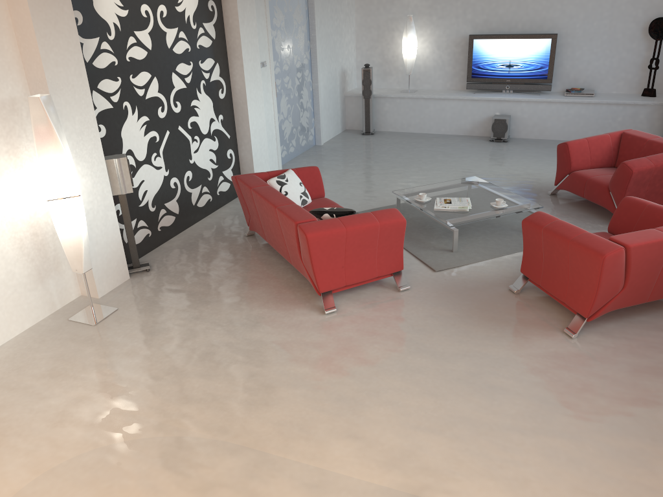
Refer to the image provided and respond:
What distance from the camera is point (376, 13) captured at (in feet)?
33.0

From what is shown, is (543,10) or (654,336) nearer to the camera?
(654,336)

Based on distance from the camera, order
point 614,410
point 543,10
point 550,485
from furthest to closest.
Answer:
point 543,10 → point 614,410 → point 550,485

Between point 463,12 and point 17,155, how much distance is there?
25.0 ft

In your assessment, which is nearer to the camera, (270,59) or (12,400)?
(12,400)

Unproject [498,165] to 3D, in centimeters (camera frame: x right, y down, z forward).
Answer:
(235, -117, 807)

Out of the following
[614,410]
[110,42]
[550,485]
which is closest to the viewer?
[550,485]

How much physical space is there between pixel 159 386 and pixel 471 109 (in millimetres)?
7381

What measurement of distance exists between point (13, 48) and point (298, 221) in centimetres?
242

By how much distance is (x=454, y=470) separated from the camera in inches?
121

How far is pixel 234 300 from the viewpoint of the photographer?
16.0 feet

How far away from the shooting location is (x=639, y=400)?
139 inches

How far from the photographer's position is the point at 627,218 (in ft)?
15.5

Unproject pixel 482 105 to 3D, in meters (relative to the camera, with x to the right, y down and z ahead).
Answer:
(2.48, -2.35, 9.40)

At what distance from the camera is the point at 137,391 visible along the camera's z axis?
381cm

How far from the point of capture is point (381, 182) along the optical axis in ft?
24.9

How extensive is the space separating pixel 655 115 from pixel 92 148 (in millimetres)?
7844

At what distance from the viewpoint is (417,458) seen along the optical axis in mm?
3164

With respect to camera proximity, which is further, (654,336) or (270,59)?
(270,59)

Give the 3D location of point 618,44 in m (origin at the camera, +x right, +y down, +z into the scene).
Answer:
(4.42, -3.15, 8.85)

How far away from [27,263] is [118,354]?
1099mm

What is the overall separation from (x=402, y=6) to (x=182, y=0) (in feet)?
16.8

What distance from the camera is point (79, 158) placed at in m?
4.61
